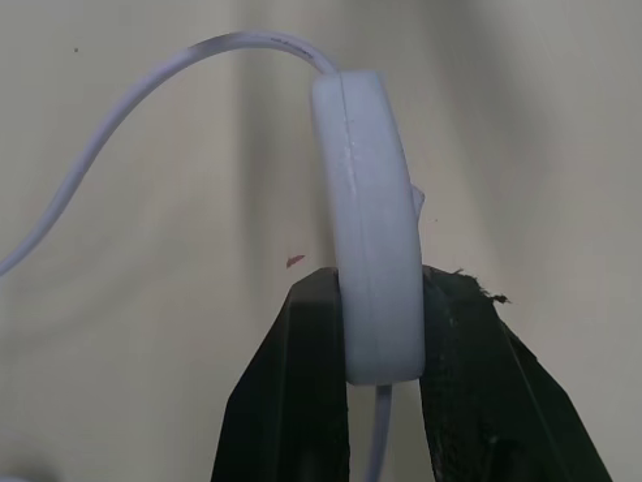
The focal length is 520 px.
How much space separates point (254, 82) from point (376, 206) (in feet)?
0.490

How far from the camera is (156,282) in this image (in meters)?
0.180

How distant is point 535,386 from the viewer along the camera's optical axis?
0.065 meters

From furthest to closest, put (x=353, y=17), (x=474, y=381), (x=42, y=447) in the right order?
1. (x=353, y=17)
2. (x=42, y=447)
3. (x=474, y=381)

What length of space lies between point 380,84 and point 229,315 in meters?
0.104

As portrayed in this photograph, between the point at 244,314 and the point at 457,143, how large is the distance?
0.305 ft

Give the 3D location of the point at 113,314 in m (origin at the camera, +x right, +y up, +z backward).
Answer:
(-0.071, -0.025, -0.178)

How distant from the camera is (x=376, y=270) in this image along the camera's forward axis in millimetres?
77

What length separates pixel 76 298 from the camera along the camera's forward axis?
0.603ft

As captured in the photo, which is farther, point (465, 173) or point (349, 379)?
point (465, 173)

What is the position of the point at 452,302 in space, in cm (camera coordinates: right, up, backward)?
(1.9, -0.9, -7.3)

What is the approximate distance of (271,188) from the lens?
0.614 feet

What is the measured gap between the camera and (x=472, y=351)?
67mm

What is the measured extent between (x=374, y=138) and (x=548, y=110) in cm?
11.9

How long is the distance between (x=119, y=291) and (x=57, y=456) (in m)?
0.055

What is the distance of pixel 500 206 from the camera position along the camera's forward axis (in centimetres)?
16.3

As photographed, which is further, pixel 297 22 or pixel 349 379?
pixel 297 22

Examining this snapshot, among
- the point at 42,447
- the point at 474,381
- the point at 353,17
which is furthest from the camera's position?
the point at 353,17

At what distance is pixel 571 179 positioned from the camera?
161mm

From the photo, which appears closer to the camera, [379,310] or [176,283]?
[379,310]

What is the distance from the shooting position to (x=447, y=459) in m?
0.074

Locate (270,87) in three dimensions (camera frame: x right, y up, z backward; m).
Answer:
(-0.020, 0.062, -0.208)

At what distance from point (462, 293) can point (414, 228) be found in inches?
0.50
